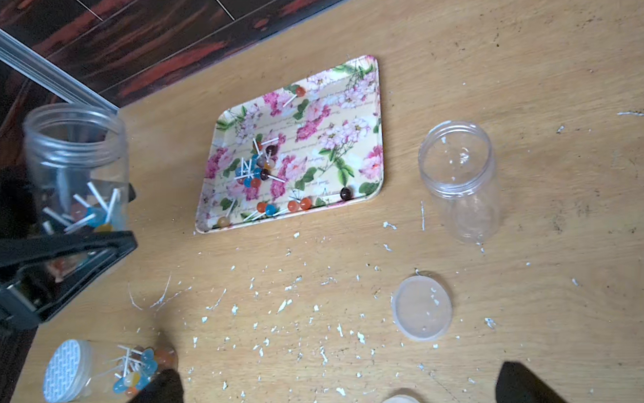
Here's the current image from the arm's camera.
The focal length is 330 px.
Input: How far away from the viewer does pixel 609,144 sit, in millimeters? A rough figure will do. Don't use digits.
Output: two hundred eighty-five millimetres
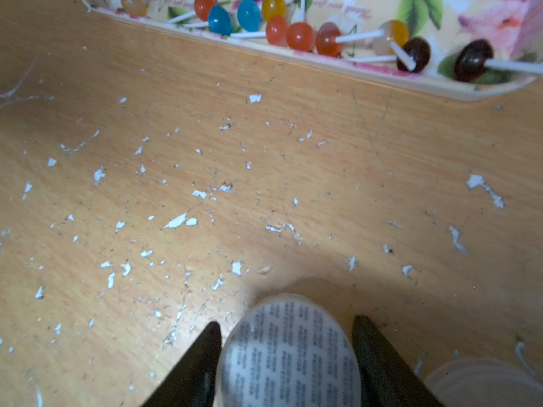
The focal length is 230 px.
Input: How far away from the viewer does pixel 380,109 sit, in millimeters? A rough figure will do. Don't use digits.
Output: one hundred eleven millimetres
